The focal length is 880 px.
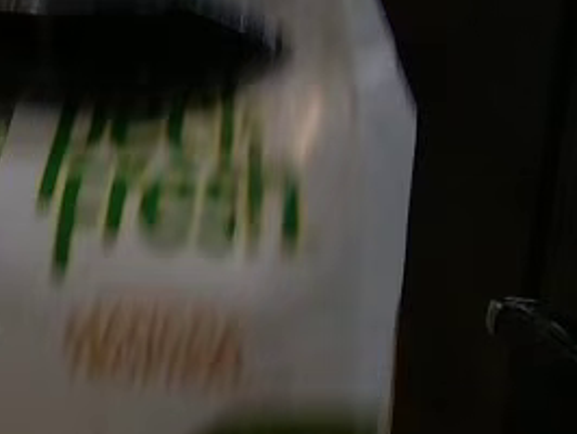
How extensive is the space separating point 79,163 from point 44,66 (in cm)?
2.0

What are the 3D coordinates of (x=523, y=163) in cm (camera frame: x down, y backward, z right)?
(-1.9, -33.4, 8.4)

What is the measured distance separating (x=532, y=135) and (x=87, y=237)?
20.9 cm

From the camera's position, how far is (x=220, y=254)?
0.15 meters

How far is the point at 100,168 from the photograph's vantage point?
161mm

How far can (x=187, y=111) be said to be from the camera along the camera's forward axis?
0.555 feet

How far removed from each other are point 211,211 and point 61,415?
4.5 cm

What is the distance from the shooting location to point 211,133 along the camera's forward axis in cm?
16.7

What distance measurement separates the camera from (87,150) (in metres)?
0.16

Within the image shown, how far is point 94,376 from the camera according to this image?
0.498ft

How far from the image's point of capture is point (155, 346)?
153mm

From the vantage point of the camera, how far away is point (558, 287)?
0.35 meters

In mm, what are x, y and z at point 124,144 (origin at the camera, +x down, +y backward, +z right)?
(-14, -165, -31)

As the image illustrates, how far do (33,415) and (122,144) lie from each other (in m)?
0.06

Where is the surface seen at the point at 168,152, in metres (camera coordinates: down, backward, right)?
(-0.012, -0.164, -0.023)

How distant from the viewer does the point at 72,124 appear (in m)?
0.17
